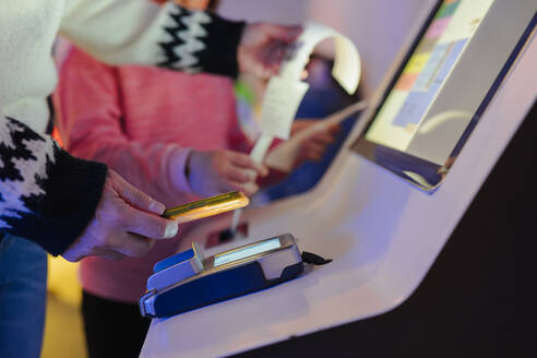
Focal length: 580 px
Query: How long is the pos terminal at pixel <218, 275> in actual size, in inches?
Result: Somewhere around 6.7 in.
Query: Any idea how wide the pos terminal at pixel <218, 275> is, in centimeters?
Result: The pos terminal at pixel <218, 275>: about 6.5 cm.
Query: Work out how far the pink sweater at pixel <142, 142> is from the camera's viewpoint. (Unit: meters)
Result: 1.041 m from the camera.
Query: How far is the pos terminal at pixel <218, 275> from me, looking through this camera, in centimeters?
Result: Approximately 59.2 cm.
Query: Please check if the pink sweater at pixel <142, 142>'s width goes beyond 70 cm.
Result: No.
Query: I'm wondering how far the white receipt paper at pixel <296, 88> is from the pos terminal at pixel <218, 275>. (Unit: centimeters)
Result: Somewhere around 31.1 cm.
